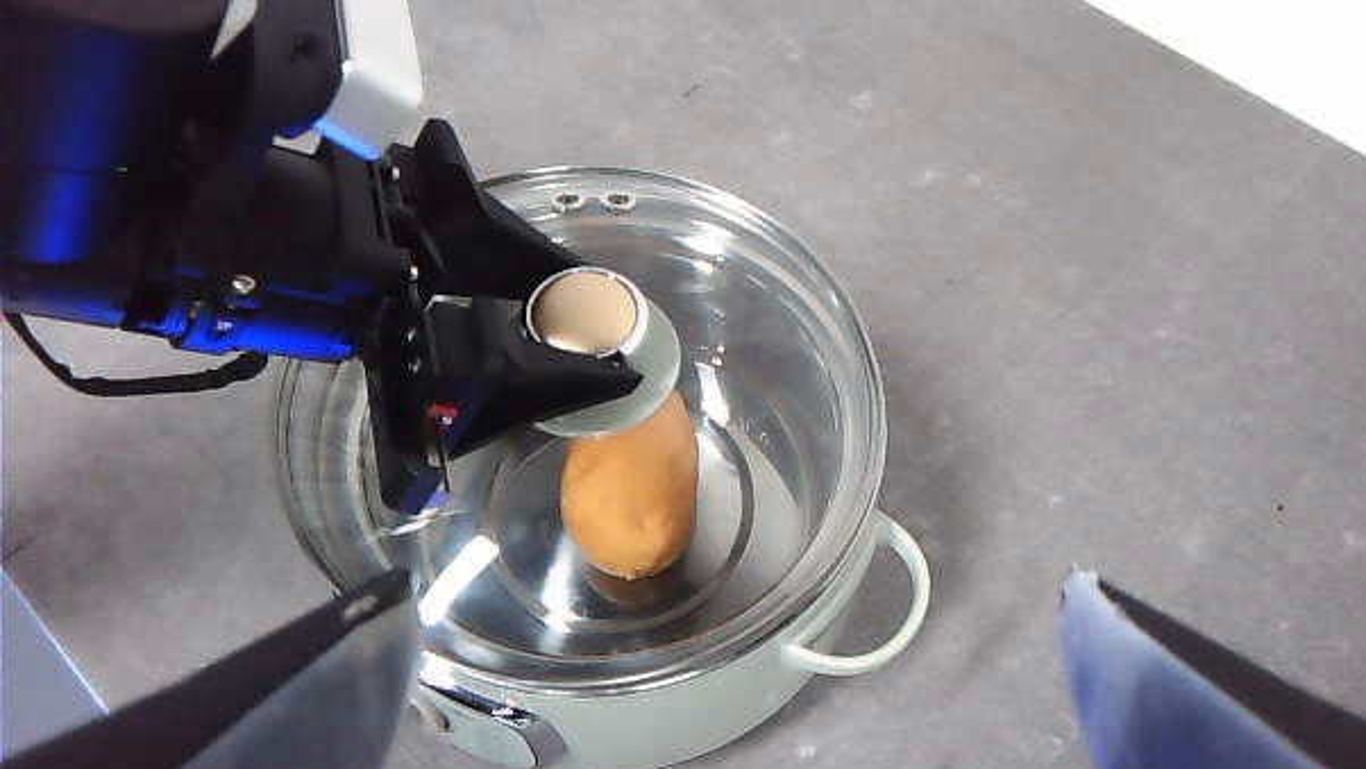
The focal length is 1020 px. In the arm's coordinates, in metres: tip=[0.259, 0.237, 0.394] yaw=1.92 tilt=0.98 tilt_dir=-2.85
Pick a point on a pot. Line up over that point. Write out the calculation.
Pot: pixel (659, 695)
Where the gripper would land: below the picture
Error right in the picture ~ -0.010 m
Error up in the picture ~ 0.067 m
Picture right, in the arm's axes = (cos(yaw), sin(yaw)) = (cos(1.92), sin(1.92)) = (-0.342, 0.940)
Picture up, in the arm's axes = (-sin(yaw), cos(yaw)) = (-0.940, -0.342)
Move = error right * picture right + error up * picture up = -0.010 * (-0.342, 0.940) + 0.067 * (-0.940, -0.342) = (-0.060, -0.032) m
Goal = tip + move = (0.259, 0.237) + (-0.060, -0.032) = (0.199, 0.205) m
Length of the move = sqrt((-0.060)**2 + (-0.032)**2) = 0.068 m
Already lined up (within 0.02 m)? 0.068 >= 0.02, so no
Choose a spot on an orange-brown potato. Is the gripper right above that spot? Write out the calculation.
Orange-brown potato: pixel (629, 495)
Where the gripper would land: below the picture
Error right in the picture ~ -0.026 m
Error up in the picture ~ 0.160 m
Picture right, in the arm's axes = (cos(yaw), sin(yaw)) = (cos(1.92), sin(1.92)) = (-0.342, 0.940)
Picture up, in the arm's axes = (-sin(yaw), cos(yaw)) = (-0.940, -0.342)
Move = error right * picture right + error up * picture up = -0.026 * (-0.342, 0.940) + 0.160 * (-0.940, -0.342) = (-0.142, -0.079) m
Goal = tip + move = (0.259, 0.237) + (-0.142, -0.079) = (0.117, 0.158) m
Length of the move = sqrt((-0.142)**2 + (-0.079)**2) = 0.162 m
Lined up (within 0.02 m)? 0.162 >= 0.02, so no
